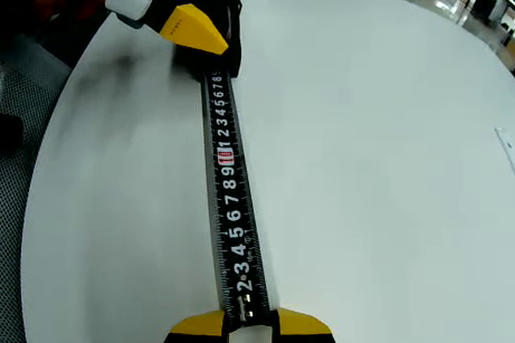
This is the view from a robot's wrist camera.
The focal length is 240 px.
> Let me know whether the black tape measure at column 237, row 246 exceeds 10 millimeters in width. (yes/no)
Yes.
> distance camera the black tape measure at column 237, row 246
I'd say 122 millimeters.
